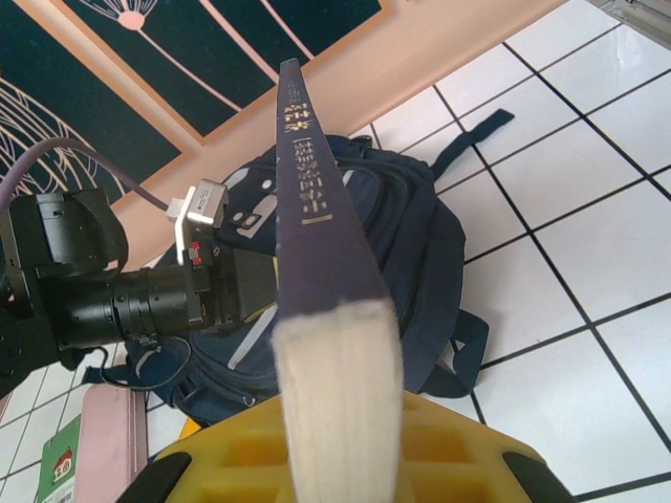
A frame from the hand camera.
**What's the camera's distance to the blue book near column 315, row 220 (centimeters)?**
6.1 cm.

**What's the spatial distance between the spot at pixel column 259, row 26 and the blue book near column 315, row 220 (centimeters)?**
54.9 cm.

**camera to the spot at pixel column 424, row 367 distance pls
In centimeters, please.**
30.8 cm.

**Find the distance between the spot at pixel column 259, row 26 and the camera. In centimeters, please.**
52.1 cm.

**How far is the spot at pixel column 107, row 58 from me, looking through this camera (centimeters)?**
52.2 cm.

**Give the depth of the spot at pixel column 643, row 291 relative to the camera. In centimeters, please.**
29.8 cm.

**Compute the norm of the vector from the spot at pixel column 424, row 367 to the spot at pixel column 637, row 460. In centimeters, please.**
13.9 cm.

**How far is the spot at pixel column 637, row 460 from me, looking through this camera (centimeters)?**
25.1 cm.

